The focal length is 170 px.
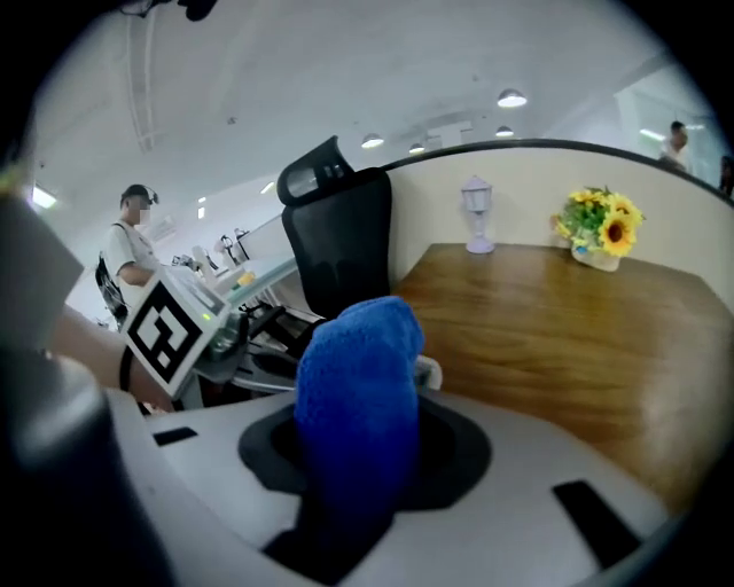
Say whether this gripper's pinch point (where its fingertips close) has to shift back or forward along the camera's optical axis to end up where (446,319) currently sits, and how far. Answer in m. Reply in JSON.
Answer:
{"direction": "forward", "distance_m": 0.151}

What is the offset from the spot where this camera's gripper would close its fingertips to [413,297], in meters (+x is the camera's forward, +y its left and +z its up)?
(0.224, -0.095, 0.048)

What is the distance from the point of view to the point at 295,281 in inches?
59.16

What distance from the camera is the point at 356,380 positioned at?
2.67 inches

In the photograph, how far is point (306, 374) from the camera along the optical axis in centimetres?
6.8

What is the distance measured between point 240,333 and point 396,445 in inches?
6.25

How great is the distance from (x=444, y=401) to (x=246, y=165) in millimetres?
4199

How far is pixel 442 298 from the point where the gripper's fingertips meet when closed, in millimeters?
247

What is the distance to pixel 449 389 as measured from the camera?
168 millimetres

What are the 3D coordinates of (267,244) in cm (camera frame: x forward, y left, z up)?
(131.0, 84.7, 42.6)

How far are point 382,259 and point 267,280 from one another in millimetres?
654

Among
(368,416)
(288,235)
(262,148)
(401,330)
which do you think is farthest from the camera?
(262,148)

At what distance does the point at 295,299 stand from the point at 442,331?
1.727 meters

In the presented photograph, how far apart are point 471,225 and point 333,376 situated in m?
0.543

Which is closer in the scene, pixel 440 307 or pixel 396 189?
pixel 440 307

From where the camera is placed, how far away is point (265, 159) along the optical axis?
2614 mm

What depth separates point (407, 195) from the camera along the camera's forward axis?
50.2 cm

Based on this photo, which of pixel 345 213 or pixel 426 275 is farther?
pixel 345 213

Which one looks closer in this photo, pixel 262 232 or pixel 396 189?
pixel 396 189

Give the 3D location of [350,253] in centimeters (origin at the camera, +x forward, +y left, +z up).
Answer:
(60.7, 6.4, 14.8)

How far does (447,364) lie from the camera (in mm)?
194

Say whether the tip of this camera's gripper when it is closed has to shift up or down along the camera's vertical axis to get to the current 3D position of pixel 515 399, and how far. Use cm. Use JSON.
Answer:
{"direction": "down", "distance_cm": 5.4}

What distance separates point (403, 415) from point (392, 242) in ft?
2.039

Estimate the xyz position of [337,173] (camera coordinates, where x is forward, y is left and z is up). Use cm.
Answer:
(48.5, 9.8, 39.1)

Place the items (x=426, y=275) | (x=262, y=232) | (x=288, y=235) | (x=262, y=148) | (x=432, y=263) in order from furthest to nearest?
(x=262, y=148), (x=262, y=232), (x=288, y=235), (x=432, y=263), (x=426, y=275)

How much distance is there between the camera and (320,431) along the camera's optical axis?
62 millimetres

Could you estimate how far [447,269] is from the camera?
1.248 feet
